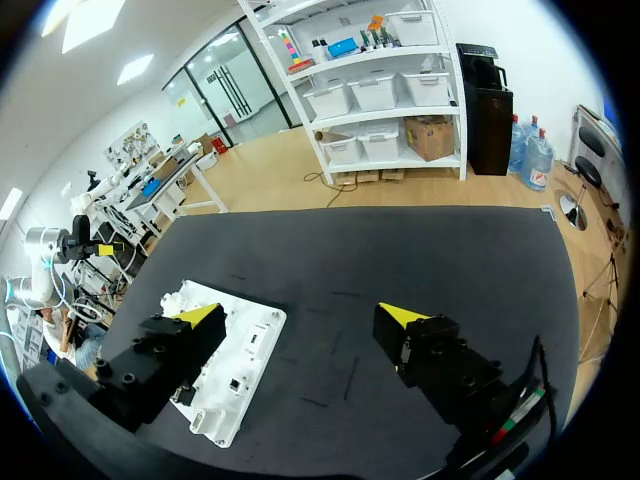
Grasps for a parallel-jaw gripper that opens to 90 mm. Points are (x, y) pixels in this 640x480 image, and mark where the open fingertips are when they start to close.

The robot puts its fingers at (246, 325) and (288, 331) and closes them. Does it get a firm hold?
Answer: Yes

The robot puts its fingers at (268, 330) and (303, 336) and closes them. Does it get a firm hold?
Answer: No

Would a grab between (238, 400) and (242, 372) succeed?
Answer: Yes

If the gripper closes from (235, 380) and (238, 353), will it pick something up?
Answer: No

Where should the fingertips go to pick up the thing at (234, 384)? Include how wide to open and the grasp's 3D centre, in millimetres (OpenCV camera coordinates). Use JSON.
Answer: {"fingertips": [[240, 401], [243, 372]], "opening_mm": 47, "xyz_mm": [-95, 216, 231]}

